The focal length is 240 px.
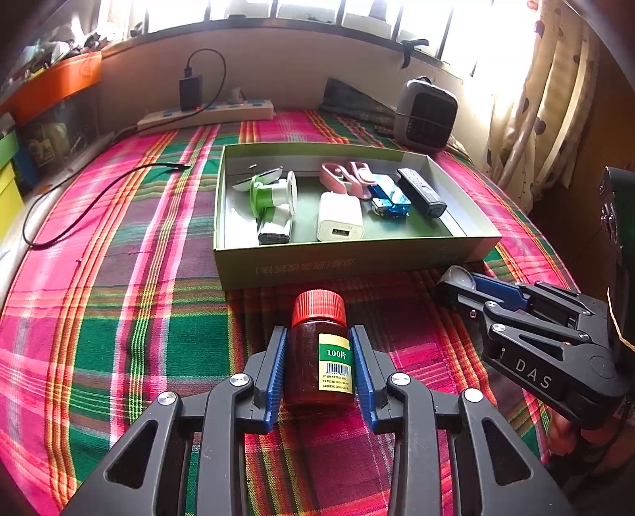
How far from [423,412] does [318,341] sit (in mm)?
52

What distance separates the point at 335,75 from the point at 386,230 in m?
0.445

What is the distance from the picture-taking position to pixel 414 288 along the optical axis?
0.170 m

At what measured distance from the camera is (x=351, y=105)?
1.478ft

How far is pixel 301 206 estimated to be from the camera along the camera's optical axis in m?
0.206

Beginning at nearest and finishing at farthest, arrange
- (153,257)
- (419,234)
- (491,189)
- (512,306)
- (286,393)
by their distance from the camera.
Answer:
(286,393), (512,306), (153,257), (419,234), (491,189)

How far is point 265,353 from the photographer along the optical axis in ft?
0.319

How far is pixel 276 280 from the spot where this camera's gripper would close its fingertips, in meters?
0.041

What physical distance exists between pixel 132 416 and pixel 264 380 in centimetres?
8.8

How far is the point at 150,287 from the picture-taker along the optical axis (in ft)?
0.446

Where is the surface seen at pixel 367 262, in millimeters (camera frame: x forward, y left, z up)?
(155, -33, 5)

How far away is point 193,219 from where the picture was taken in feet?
0.593

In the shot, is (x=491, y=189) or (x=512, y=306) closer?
(x=512, y=306)

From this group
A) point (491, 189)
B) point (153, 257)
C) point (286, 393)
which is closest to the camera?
point (286, 393)

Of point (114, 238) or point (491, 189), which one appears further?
point (491, 189)

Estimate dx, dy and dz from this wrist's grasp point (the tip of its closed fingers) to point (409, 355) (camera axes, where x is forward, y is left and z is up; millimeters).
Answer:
(5, -57, -17)

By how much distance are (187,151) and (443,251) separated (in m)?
0.318

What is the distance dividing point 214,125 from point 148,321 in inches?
14.46

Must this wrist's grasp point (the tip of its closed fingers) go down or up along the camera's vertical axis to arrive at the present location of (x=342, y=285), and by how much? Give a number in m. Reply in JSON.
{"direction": "up", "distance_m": 0.025}

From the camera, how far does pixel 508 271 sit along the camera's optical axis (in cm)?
20.6

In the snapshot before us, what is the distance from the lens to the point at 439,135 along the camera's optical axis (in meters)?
0.362

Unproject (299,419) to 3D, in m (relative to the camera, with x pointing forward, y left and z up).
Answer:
(0.104, 0.009, -0.074)

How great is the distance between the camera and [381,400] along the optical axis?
7.2cm

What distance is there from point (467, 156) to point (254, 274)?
1.880 ft

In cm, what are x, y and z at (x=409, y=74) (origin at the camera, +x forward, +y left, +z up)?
(42.4, -22.7, 47.6)

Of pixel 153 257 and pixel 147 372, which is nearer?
pixel 147 372

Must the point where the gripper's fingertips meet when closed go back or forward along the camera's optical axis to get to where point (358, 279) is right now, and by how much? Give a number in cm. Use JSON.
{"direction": "forward", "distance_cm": 3.5}
